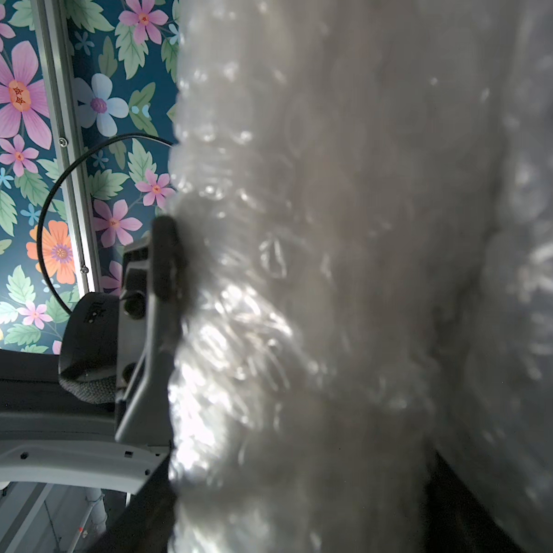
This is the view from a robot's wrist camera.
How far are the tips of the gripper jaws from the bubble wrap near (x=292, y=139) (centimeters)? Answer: 8.3
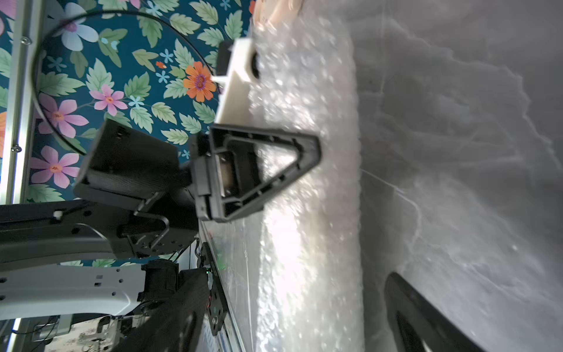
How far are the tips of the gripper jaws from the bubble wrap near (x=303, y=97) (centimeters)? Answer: 9.6
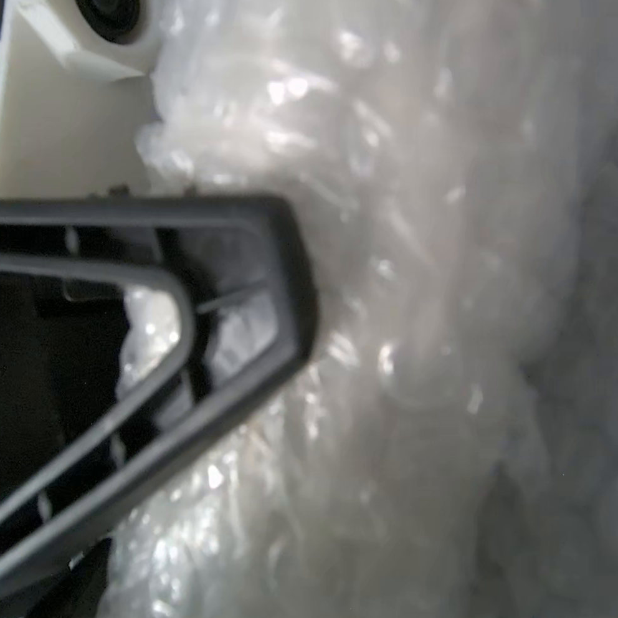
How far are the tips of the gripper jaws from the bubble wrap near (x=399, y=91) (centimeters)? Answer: 9.0
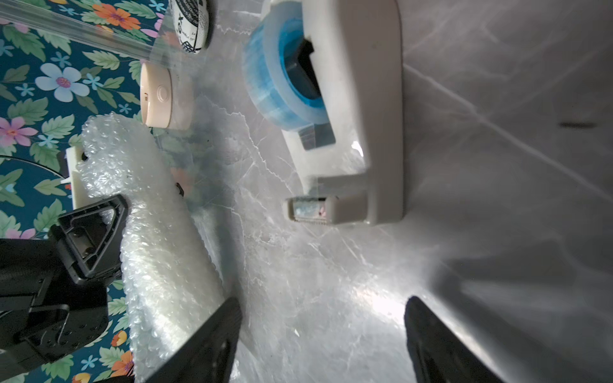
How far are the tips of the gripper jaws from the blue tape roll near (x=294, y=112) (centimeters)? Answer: 8.0
